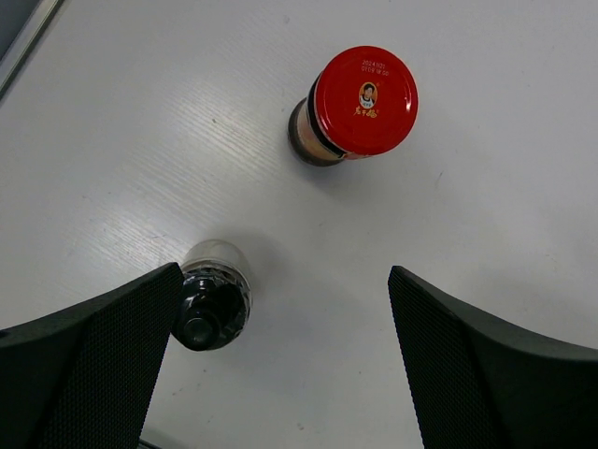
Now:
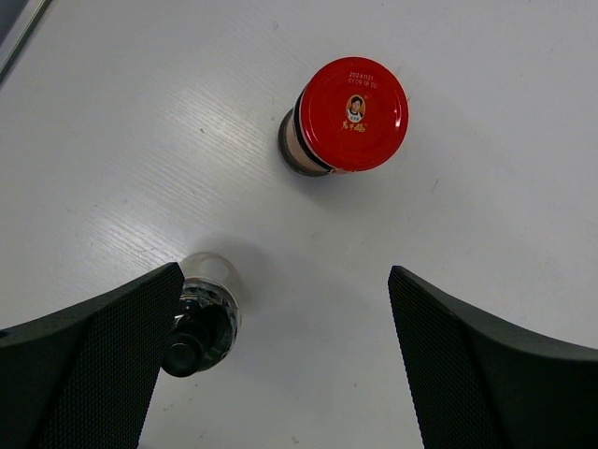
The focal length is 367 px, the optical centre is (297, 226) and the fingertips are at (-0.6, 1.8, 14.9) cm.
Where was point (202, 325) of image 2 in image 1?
[218, 303]
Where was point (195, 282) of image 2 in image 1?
[209, 263]
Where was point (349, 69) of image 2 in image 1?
[362, 57]
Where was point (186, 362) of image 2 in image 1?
[204, 336]
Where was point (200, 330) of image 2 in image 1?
[216, 308]
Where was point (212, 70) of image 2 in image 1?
[225, 62]
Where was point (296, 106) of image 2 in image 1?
[310, 93]
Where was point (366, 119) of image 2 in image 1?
[378, 105]
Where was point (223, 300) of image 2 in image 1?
[237, 281]
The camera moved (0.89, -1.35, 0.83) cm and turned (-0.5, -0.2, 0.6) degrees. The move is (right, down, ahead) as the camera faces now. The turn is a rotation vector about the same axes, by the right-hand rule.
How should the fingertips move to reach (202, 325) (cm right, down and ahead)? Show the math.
Same point in image 1: (218, 303)
Lens distortion: small
Without the rotation = (218, 303) rotated by (0.5, 0.2, -0.6) degrees = (220, 300)
Parallax in y = 300 − 325 = -25 px
Pixels from centre = 300 − 226 = 74 px
Depth = (focal length × move down − pixels from centre × move ahead) ÷ parallax = (367 × (-1.35) − 74 × 0.83) ÷ (-25) = (-495.45 − 61.42) ÷ (-25) = -556.87 ÷ (-25) = 22.3 cm
Right of the camera = (x − centre x) × depth ÷ focal length = (202 − 297) × 22.3 ÷ 367 = -5.8 cm
Down from the camera = (y − centre y) × depth ÷ focal length = (325 − 226) × 22.3 ÷ 367 = 6.0 cm
From the fingertips = (right, down, depth) − fingertips = (-5.8, 6.0, 22.3) − (-0.6, 1.8, 14.9) = (-5.2, 4.2, 7.4) cm
Would closing now pinch that exact spot? no
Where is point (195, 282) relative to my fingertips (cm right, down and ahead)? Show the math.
Same point in image 1: (209, 263)
Lens distortion: small
Without the rotation = (209, 263) rotated by (0.5, 0.2, -0.6) degrees = (211, 261)
Parallax in y = 261 − 282 = -21 px
Pixels from centre = 261 − 226 = 35 px
Depth = (focal length × move down − pixels from centre × move ahead) ÷ parallax = (367 × (-1.35) − 35 × 0.83) ÷ (-21) = (-495.45 − 29.05) ÷ (-21) = -524.5 ÷ (-21) = 25.0 cm
Right of the camera = (x − centre x) × depth ÷ focal length = (195 − 297) × 25.0 ÷ 367 = -6.9 cm
Down from the camera = (y − centre y) × depth ÷ focal length = (282 − 226) × 25.0 ÷ 367 = 3.8 cm
From the fingertips = (right, down, depth) − fingertips = (-6.9, 3.8, 25.0) − (-0.6, 1.8, 14.9) = (-6.3, 2.0, 10.1) cm
Would closing now pinch that exact spot? no
